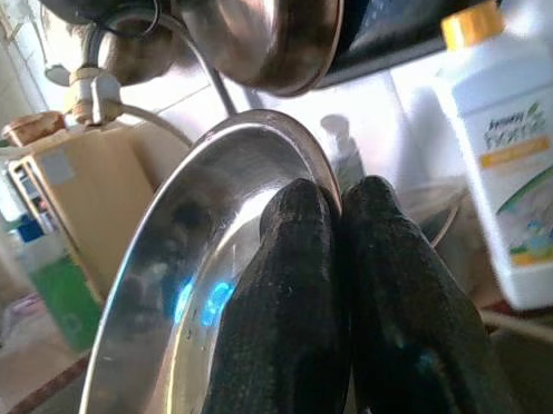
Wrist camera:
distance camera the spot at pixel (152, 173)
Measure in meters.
approximately 0.792 m
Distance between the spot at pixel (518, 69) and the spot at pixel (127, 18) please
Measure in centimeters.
approximately 38.5 cm
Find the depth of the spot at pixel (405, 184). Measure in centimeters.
approximately 47.0 cm
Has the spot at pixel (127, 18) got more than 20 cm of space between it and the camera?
yes
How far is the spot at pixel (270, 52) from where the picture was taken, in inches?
approximately 16.0 in
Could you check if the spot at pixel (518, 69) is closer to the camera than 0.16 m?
no
